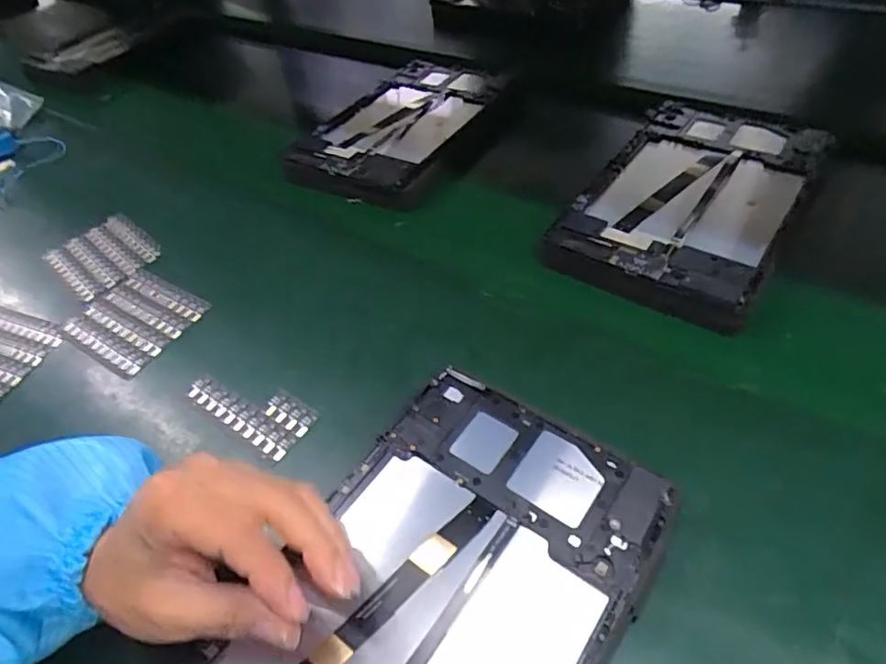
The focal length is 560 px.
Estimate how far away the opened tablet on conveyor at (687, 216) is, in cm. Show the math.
Edge pixels: (731, 115), (645, 306)
Actual size: about 16.9 cm
Apparent size = sqrt((731 - 645)^2 + (306 - 115)^2) = 209 px
Depth = focal length * actual size / apparent size = 560 * 16.9 / 209 = 45.3 cm
